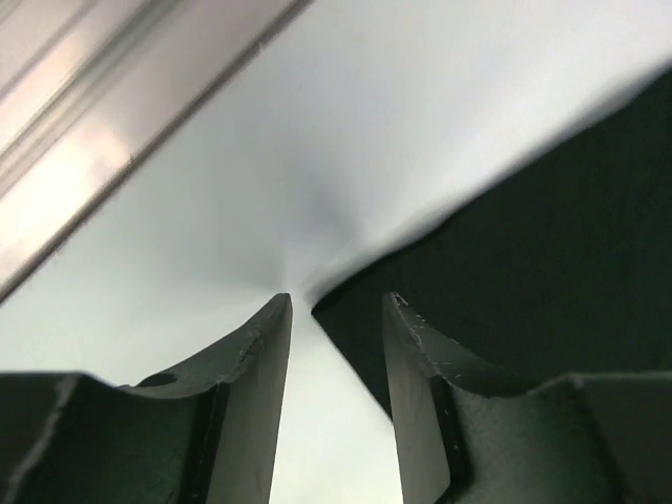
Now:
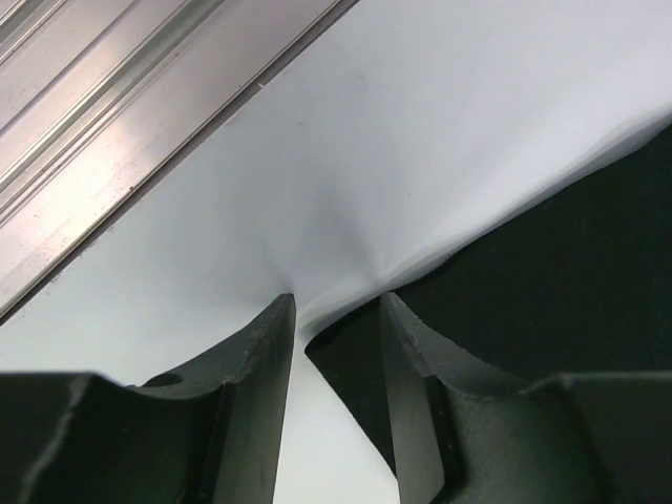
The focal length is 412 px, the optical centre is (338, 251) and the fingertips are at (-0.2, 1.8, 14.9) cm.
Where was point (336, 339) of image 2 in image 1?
[339, 301]
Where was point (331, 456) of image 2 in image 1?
[336, 415]
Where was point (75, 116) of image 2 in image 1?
[69, 87]
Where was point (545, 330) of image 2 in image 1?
[536, 287]
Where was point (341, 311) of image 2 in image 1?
[341, 276]
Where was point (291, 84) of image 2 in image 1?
[291, 46]
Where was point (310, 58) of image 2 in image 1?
[310, 19]
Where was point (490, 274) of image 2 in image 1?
[485, 233]
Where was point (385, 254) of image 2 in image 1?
[381, 220]
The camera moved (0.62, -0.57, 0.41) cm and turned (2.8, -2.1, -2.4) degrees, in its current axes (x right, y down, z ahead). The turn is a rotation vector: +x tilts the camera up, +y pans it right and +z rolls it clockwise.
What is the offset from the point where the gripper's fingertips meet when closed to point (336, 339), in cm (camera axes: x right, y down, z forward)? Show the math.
Same point in image 1: (339, 301)
Lens distortion: small
With the camera's turn undone = (339, 301) rotated by (-2.8, 2.1, 2.4) degrees = (352, 322)
Parallax in y = 322 - 339 = -17 px
Pixels from centre = 322 - 251 = 71 px
Depth = (focal length × move down - pixels from centre × move ahead) / parallax = (412 × (-0.57) - 71 × 0.41) / (-17) = (-234.84 - 29.11) / (-17) = -263.95 / (-17) = 15.5 cm
Right of the camera = (x - centre x) × depth / focal length = (336 - 338) × 15.5 / 412 = -0.1 cm
Down from the camera = (y - centre y) × depth / focal length = (339 - 251) × 15.5 / 412 = 3.3 cm
Offset = (right, down, depth) - fingertips = (-0.1, 3.3, 15.5) - (-0.2, 1.8, 14.9) = (0.1, 1.5, 0.6) cm
If I closed now, would that point be between the fingertips? maybe
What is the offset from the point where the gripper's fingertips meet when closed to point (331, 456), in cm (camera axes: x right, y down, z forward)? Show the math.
Same point in image 1: (336, 415)
Lens distortion: small
With the camera's turn undone = (336, 415) rotated by (-2.8, 2.1, 2.4) degrees = (344, 439)
Parallax in y = 439 - 456 = -17 px
Pixels from centre = 439 - 251 = 188 px
Depth = (focal length × move down - pixels from centre × move ahead) / parallax = (412 × (-0.57) - 188 × 0.41) / (-17) = (-234.84 - 77.08) / (-17) = -311.92 / (-17) = 18.3 cm
Right of the camera = (x - centre x) × depth / focal length = (331 - 338) × 18.3 / 412 = -0.3 cm
Down from the camera = (y - centre y) × depth / focal length = (456 - 251) × 18.3 / 412 = 9.1 cm
Offset = (right, down, depth) - fingertips = (-0.3, 9.1, 18.3) - (-0.2, 1.8, 14.9) = (-0.1, 7.3, 3.4) cm
If I closed now, would that point be between the fingertips? no
